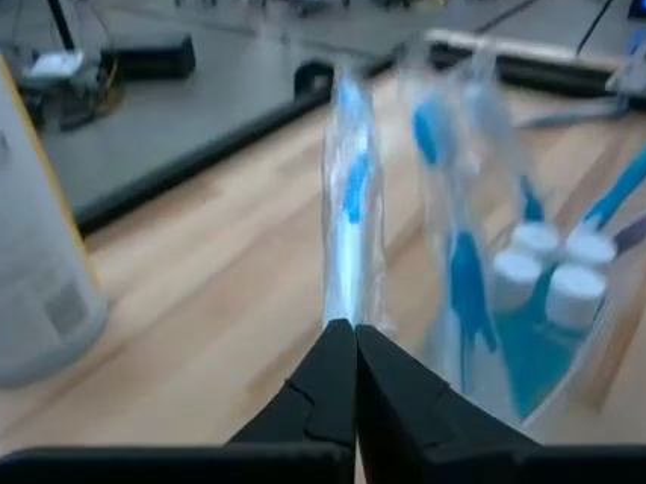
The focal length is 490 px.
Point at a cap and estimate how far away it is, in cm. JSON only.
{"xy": [577, 286], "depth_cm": 22.2}
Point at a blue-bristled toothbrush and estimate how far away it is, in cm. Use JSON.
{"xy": [434, 135], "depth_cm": 20.0}
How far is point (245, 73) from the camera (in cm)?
332.1
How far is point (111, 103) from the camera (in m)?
3.061
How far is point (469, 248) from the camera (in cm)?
22.7
